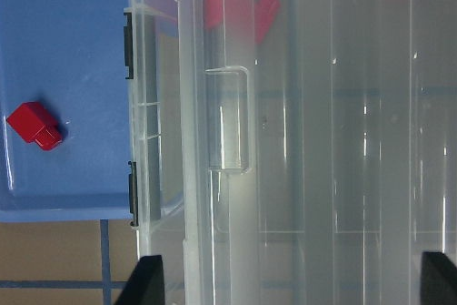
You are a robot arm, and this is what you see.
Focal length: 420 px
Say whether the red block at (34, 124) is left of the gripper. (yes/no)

yes

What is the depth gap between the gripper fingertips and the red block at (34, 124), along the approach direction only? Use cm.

Looks like 31.9 cm.

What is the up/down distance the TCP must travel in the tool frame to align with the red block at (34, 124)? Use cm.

0.6 cm up.

